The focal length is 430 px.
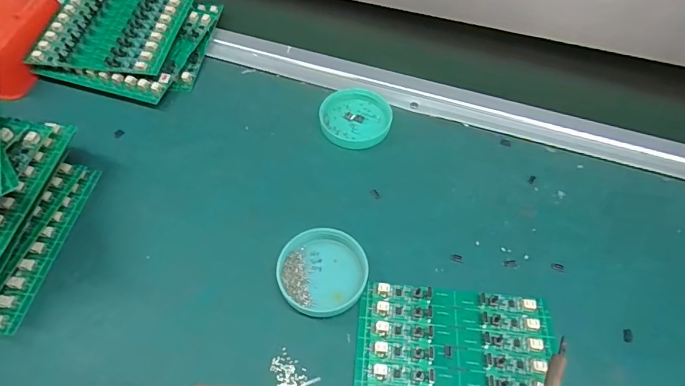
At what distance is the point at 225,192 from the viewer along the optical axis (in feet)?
1.183

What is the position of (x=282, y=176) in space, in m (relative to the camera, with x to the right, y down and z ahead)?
(-0.052, -0.015, 0.375)

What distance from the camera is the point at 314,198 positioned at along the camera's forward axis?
36.1 cm

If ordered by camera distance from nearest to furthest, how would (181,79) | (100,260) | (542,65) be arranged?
(100,260)
(181,79)
(542,65)

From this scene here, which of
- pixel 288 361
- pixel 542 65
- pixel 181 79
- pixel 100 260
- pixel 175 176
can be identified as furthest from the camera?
pixel 542 65

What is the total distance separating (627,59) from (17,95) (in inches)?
25.89

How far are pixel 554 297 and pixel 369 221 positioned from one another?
0.149 meters

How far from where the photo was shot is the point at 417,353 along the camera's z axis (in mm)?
289

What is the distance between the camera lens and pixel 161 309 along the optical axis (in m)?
0.306

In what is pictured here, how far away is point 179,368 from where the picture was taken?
28.6cm

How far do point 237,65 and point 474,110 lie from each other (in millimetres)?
251

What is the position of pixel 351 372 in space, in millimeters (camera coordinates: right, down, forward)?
(6, 118, 282)

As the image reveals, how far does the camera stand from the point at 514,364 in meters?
0.287

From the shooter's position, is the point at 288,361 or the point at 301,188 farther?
the point at 301,188

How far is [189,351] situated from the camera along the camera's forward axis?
0.957 feet

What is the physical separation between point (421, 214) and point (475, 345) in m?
0.109

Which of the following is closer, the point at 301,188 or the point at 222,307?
the point at 222,307

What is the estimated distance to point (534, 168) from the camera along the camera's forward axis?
38.5cm

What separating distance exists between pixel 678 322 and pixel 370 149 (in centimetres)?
26.6

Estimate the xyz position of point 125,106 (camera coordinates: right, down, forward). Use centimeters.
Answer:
(-20.9, -8.3, 41.4)

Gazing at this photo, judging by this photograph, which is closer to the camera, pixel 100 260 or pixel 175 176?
pixel 100 260

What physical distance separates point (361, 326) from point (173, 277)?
14.3 cm

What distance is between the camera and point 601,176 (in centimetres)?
38.2
